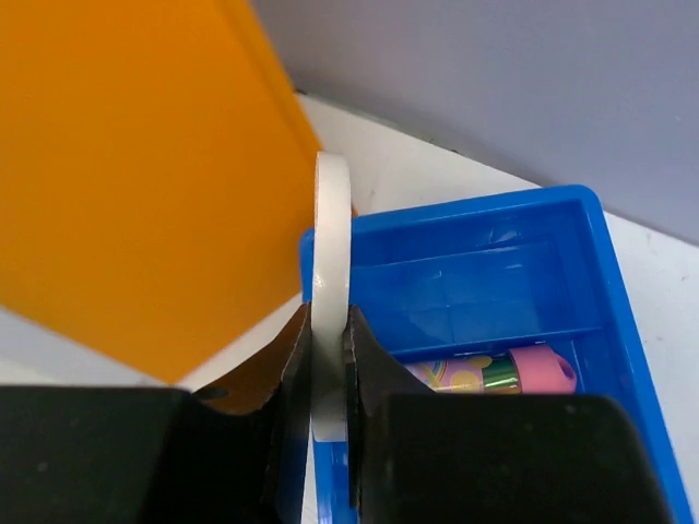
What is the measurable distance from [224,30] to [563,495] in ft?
0.777

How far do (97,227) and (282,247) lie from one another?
0.408 ft

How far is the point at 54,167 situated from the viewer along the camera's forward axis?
213 mm

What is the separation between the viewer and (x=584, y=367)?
29.6 centimetres

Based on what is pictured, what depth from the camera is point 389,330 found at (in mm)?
349

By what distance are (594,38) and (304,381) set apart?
0.234 metres

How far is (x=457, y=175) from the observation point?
0.383m

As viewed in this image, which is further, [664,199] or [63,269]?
[664,199]

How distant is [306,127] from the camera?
27.1 cm

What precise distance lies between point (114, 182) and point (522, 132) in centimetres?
27.8

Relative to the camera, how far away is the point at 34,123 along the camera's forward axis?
0.197 meters

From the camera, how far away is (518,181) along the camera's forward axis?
0.371m

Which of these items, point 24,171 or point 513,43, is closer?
point 24,171

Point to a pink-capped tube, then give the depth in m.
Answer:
[525, 371], 0.284 m

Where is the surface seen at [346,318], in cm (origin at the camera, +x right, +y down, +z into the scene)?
(-0.1, 1.4, 12.4)

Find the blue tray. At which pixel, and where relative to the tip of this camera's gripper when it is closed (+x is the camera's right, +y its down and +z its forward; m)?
(481, 274), offset (0.113, -0.012, 0.199)

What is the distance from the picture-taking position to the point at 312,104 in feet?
1.400

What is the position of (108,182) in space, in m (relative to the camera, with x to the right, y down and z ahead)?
(-0.131, -0.046, 0.230)

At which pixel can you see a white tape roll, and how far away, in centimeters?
[331, 239], 12.4 centimeters

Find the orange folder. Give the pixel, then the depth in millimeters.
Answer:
[131,186], 237 millimeters

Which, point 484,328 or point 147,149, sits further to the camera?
point 484,328
